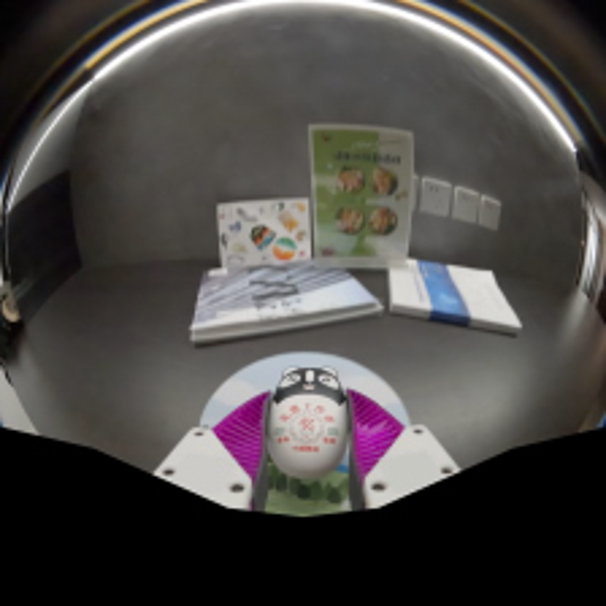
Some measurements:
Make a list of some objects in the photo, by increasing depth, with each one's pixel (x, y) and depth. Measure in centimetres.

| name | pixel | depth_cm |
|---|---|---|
| round mouse pad | [328, 493] | 15.1 |
| gray white book | [231, 301] | 39.4 |
| green sign | [361, 177] | 41.5 |
| blue white book | [420, 288] | 42.0 |
| white wall socket | [491, 209] | 47.1 |
| white wall socket | [466, 204] | 48.0 |
| white wall socket | [436, 196] | 48.0 |

